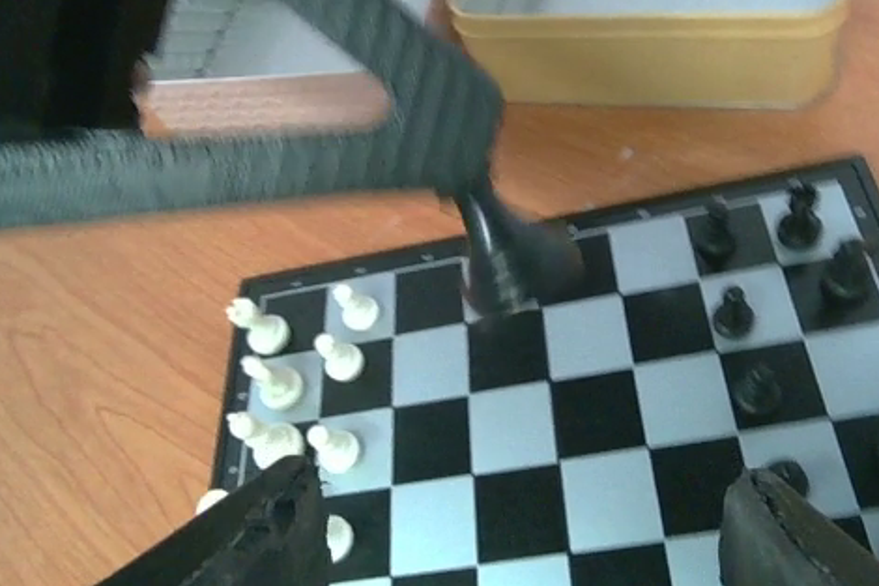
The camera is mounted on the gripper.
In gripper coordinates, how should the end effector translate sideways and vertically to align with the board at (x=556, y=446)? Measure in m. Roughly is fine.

0.01 right, 0.12 down

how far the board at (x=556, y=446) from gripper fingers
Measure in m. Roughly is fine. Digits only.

0.18

